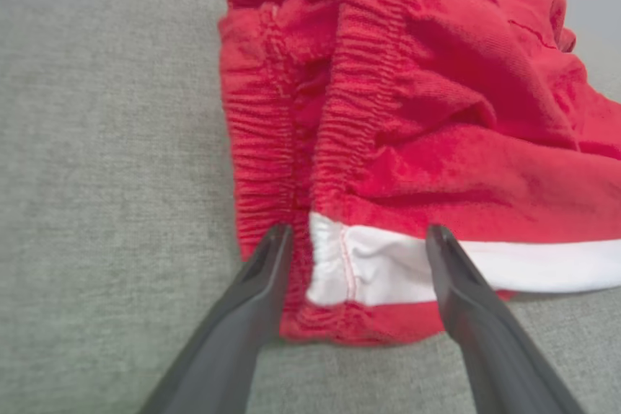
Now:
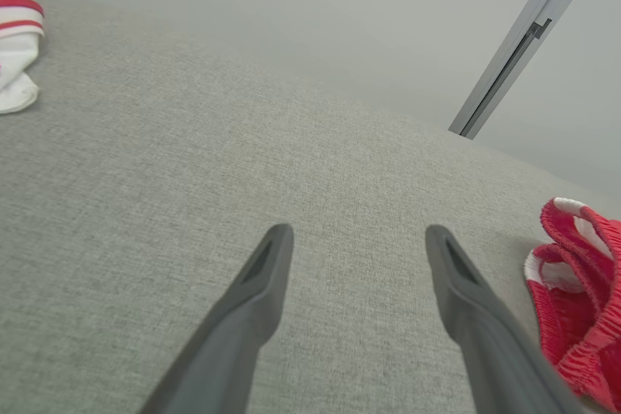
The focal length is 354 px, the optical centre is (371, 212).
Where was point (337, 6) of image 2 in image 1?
out of view
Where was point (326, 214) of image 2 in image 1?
[100, 39]
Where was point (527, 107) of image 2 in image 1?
out of view
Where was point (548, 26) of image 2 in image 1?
out of view
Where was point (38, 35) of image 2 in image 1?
out of view
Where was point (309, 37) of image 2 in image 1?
out of view
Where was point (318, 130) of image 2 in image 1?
out of view
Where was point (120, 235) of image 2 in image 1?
out of view
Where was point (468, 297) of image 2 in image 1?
on the gripper
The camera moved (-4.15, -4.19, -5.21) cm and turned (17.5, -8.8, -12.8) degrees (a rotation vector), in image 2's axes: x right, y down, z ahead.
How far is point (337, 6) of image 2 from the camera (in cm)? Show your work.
In image 1: out of view, so can't triangulate
Estimated depth ~ 58.6 cm
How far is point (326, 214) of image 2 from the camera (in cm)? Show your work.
In image 1: (100, 39)
Lens distortion: too large to triangulate
Estimated depth ~ 21.2 cm
